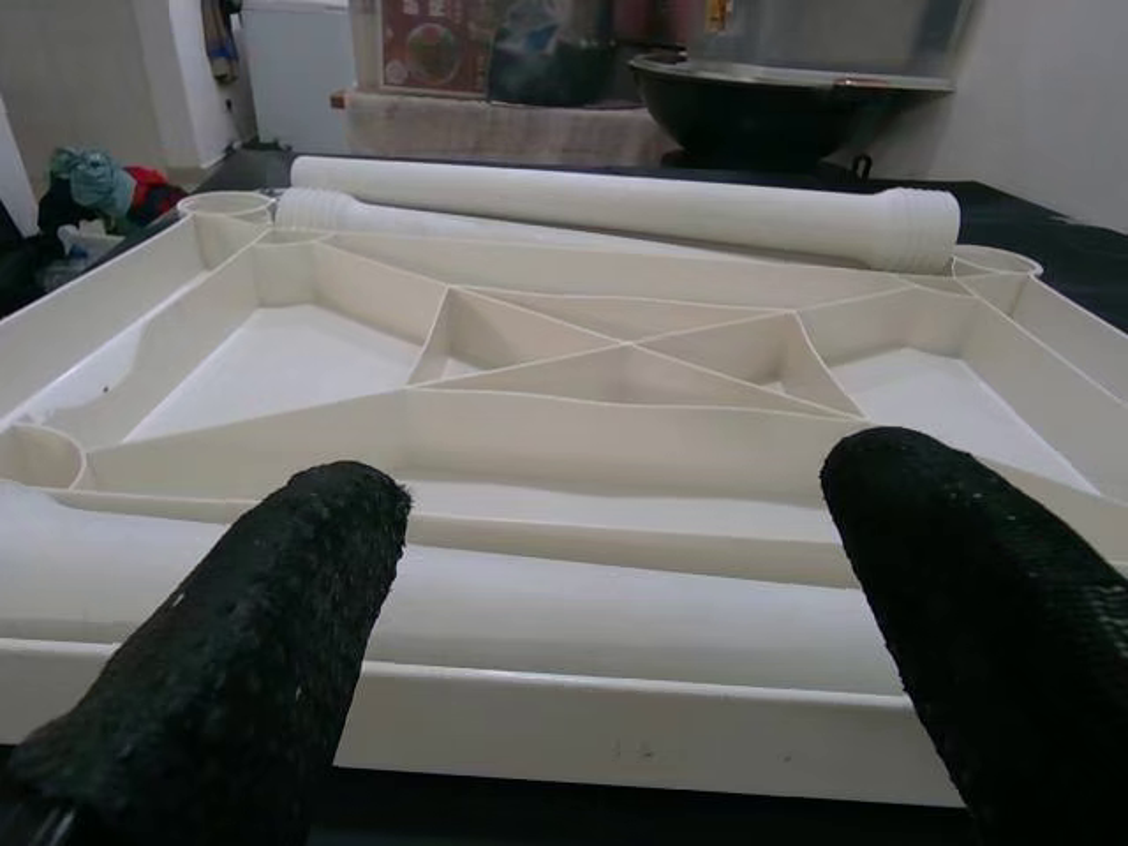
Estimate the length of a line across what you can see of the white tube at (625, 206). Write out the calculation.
Real size ~ 39.1 cm
Edge pixels: (291, 179), (958, 234)
Apparent size = sqrt((958 - 291)**2 + (234 - 179)**2) = 669 px
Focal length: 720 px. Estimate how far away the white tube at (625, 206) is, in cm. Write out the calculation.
Distance = focal length * real size / apparent size = 720 * 39.1 / 669 = 42.1 cm
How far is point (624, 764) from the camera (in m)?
0.15
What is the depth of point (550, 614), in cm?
14.8
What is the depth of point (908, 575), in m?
0.08
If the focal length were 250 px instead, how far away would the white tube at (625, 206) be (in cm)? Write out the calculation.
Distance = focal length * real size / apparent size = 250 * 39.1 / 669 = 14.6 cm
